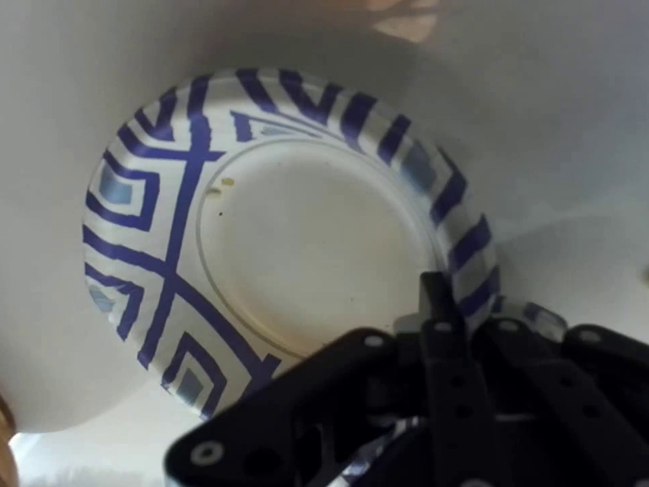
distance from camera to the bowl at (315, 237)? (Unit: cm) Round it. I'd estimate 19 cm.
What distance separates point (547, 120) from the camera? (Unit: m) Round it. That's 0.14 m.
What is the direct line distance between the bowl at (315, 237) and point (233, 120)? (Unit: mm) 57 mm
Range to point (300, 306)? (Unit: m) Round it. I'd say 0.21 m.
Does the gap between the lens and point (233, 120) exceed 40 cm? No
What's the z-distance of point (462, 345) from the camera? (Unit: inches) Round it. Roughly 5 in from the viewpoint.
